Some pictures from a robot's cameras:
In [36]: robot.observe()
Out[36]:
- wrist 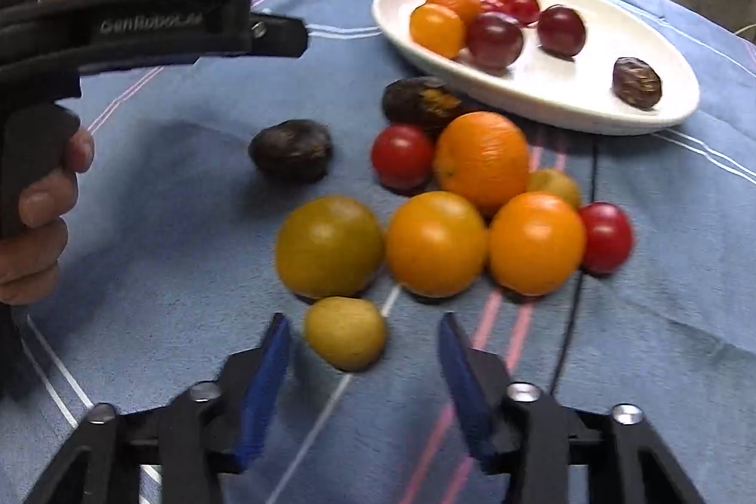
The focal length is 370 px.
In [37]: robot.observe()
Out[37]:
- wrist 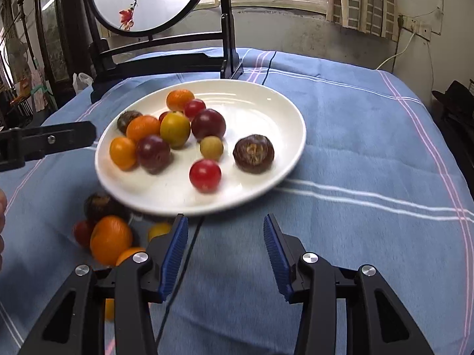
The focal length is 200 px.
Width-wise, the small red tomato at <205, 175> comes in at three centimetres.
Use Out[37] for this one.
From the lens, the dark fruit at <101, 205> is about fifteen centimetres away.
